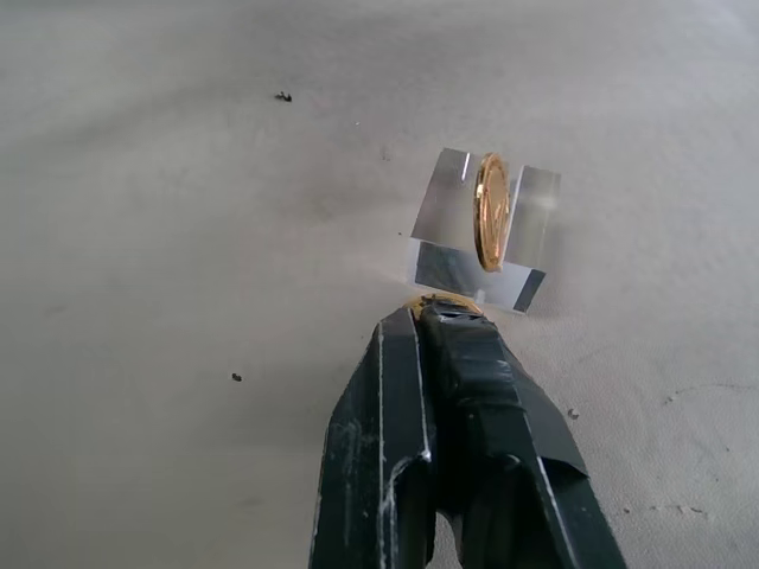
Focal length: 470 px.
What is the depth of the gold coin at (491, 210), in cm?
9.6
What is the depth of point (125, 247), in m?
0.12
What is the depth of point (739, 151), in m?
0.14
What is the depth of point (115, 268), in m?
0.12
